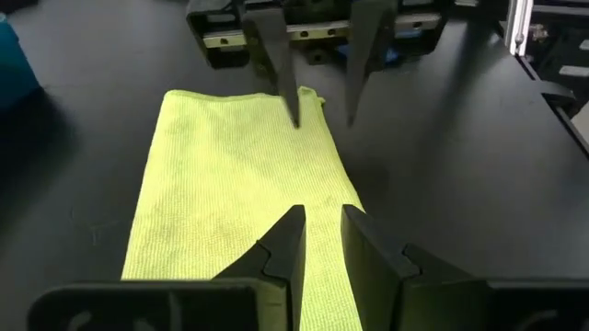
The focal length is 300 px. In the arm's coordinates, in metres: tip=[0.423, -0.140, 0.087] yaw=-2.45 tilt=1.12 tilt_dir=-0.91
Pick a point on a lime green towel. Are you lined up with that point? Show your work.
Lime green towel: at (237, 165)
Where the gripper would land, going straight down: (305, 302)
Offset right in the image ≈ -0.053 m
Offset up in the image ≈ 0.106 m
Image right, in the arm's axes = (cos(yaw), sin(yaw)) = (cos(-2.45), sin(-2.45)) = (-0.770, -0.638)
Image up, in the arm's axes = (-sin(yaw), cos(yaw)) = (0.638, -0.770)
Move = offset right × image right + offset up × image up = -0.053 × (-0.770, -0.638) + 0.106 × (0.638, -0.770) = (0.108, -0.048) m
Target = tip + move = (0.423, -0.140) + (0.108, -0.048) = (0.531, -0.188) m
Length of the move = √(0.108² + (-0.048)²) = 0.118 m
Lined up (within 0.02 m)? 0.118 ≥ 0.02, so no
